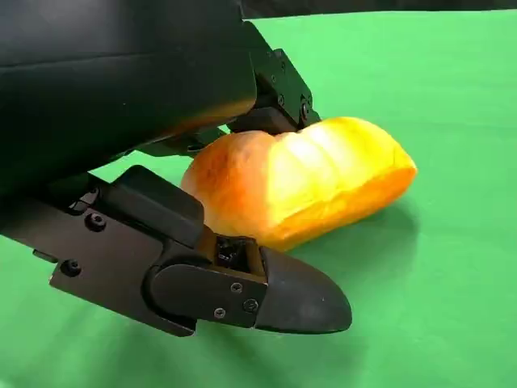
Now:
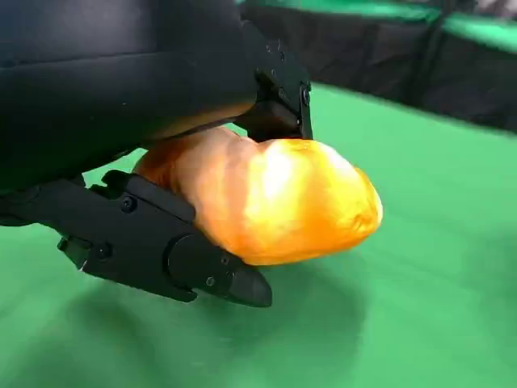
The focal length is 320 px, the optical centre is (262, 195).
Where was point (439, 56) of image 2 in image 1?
out of view
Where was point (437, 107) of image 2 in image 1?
out of view
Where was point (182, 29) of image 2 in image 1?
on the gripper
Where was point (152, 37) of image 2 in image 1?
on the gripper
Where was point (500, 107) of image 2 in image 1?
out of view
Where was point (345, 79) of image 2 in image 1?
out of view
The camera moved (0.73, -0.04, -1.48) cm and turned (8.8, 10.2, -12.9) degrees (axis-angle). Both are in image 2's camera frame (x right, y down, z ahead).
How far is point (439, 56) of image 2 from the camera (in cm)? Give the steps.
Match in image 1: out of view, so can't triangulate
Depth by eye ≈ 71.9 cm
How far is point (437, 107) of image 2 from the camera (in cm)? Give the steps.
Match in image 1: out of view, so can't triangulate
Depth by eye ≈ 77.5 cm
